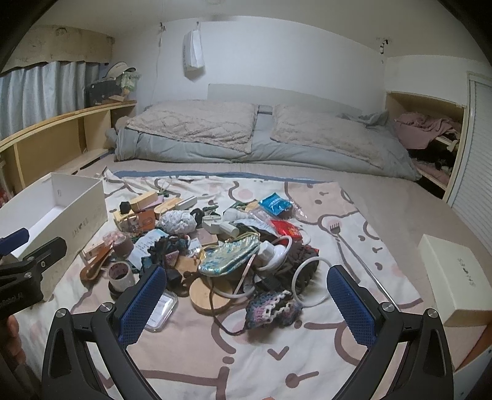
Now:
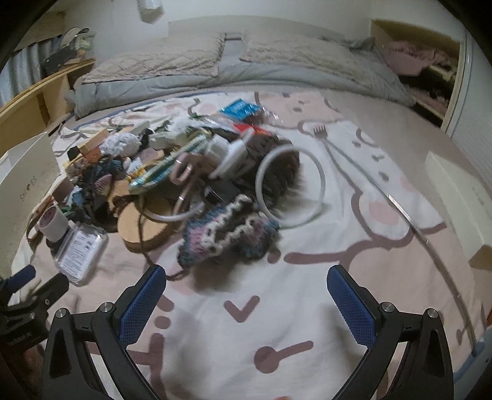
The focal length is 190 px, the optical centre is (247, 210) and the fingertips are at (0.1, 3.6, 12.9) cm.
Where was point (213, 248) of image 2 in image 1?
[268, 319]
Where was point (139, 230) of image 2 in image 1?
[210, 301]
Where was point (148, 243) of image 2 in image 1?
[216, 310]
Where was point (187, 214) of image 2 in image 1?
[245, 294]
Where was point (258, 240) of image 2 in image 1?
[290, 315]
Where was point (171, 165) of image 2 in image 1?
[238, 261]
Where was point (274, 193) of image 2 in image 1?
[301, 284]
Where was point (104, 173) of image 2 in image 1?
[173, 248]
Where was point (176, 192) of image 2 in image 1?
[235, 277]
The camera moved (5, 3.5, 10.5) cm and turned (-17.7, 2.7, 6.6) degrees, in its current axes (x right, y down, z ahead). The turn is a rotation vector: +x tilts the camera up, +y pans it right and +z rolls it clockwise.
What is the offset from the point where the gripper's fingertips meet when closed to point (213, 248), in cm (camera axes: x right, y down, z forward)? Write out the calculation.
In image 1: (268, 319)
Lens distortion: too large to triangulate
Estimated depth: about 13.7 cm
Right of the camera = (x - centre x) * depth / focal length = (213 - 247) * 13.7 / 190 = -2.5 cm
Down from the camera = (y - centre y) * depth / focal length = (248 - 210) * 13.7 / 190 = 2.7 cm
From the fingertips = (right, down, depth) - fingertips = (-2.5, 2.7, 13.7) - (0.1, 3.6, 12.9) = (-2.6, -0.9, 0.8) cm
Between the fingers? maybe
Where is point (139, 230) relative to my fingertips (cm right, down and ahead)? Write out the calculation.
In image 1: (210, 301)
Lens distortion: too large to triangulate
Estimated depth: about 16.4 cm
Right of the camera: about -10.6 cm
Down from the camera: about 2.0 cm
From the fingertips = (right, down, depth) - fingertips = (-10.6, 2.0, 16.4) - (0.1, 3.6, 12.9) = (-10.7, -1.6, 3.5) cm
Between the fingers? no
